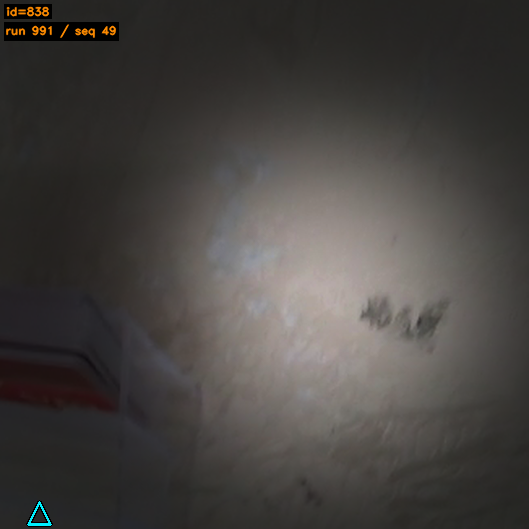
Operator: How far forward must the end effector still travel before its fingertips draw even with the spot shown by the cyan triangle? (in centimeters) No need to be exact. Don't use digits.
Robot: Thirteen centimetres.
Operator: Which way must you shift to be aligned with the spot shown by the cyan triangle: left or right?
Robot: Left.
